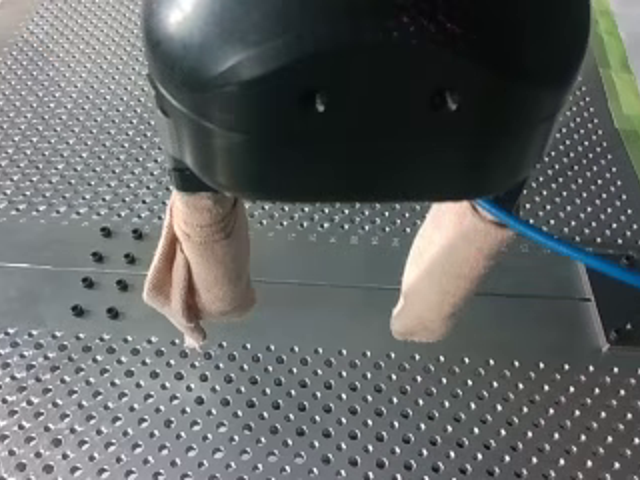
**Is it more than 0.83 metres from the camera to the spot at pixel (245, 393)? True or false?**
false

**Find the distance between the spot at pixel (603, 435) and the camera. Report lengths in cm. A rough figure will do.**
46 centimetres

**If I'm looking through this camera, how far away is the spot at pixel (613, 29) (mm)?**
839 millimetres

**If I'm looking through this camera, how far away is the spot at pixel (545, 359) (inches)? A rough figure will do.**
20 inches

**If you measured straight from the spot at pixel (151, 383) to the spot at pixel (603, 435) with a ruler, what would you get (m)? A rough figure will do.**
0.35 metres

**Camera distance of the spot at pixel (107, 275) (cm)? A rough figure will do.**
54 centimetres

